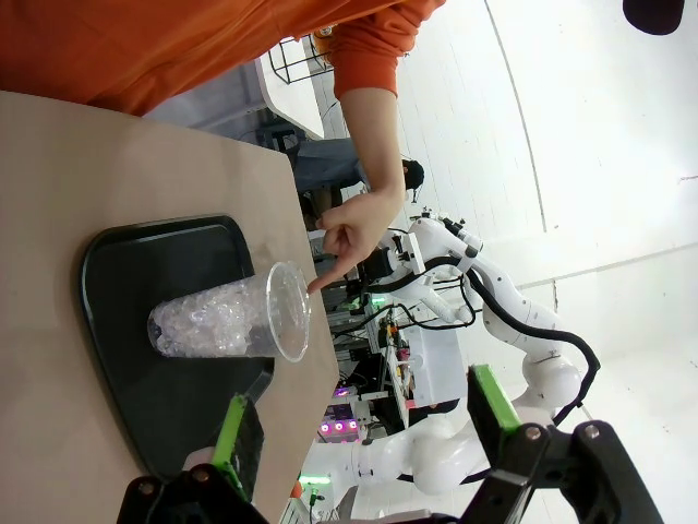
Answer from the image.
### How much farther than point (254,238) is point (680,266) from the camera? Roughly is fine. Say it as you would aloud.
two hundred eighty-two centimetres

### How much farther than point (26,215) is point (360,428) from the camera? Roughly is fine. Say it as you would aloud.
two hundred seventy-four centimetres

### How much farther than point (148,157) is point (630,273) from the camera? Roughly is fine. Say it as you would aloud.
three hundred twenty-six centimetres

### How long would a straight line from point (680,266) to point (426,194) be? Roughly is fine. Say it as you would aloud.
three hundred thirteen centimetres

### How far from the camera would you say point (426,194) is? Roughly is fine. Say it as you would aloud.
three hundred ninety-four centimetres

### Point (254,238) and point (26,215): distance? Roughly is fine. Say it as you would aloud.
forty-four centimetres

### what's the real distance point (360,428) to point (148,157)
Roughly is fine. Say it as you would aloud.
two hundred eighty-nine centimetres

